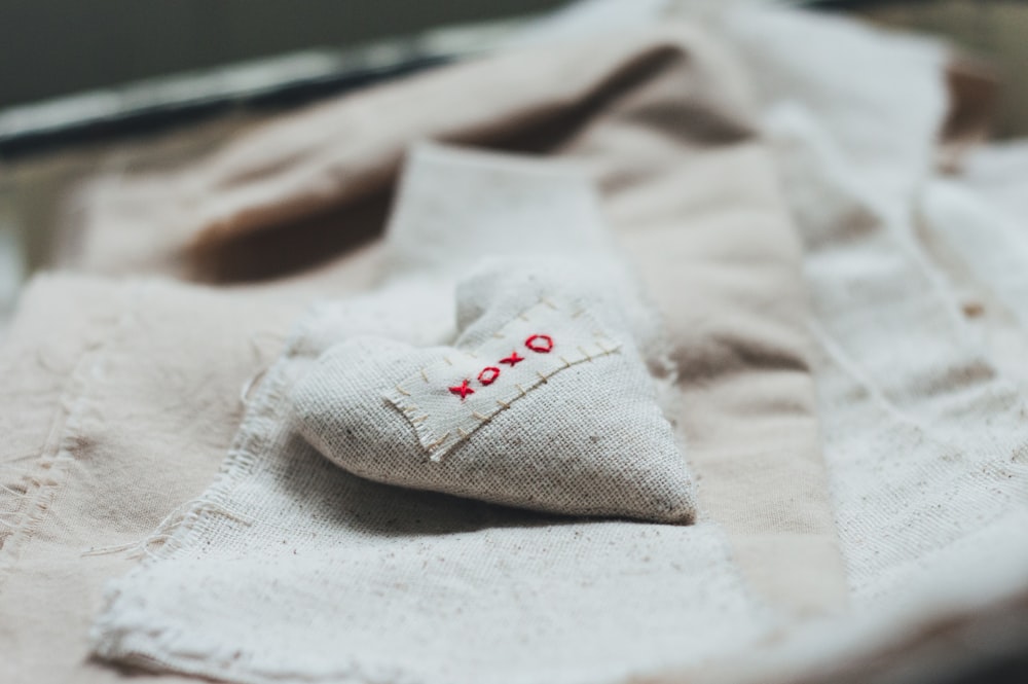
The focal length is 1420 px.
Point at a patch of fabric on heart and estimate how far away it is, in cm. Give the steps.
Position in the image: (498, 372)
Edge pixels: (409, 422), (594, 321)
Size in pixels = sqrt((594 - 409)^2 + (422 - 321)^2) = 211 px
Real size: about 4.4 cm
Depth = focal length * real size / size in pixels = 1420 * 4.4 / 211 = 29.6 cm
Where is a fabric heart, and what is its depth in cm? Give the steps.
Position in the image: (508, 403)
Edge pixels: (295, 388), (665, 419)
Size in pixels = sqrt((665 - 295)^2 + (419 - 388)^2) = 371 px
Real size: about 7.7 cm
Depth = focal length * real size / size in pixels = 1420 * 7.7 / 371 = 29.5 cm
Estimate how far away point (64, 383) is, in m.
0.329
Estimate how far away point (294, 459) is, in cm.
31.2
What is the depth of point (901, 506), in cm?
30.3
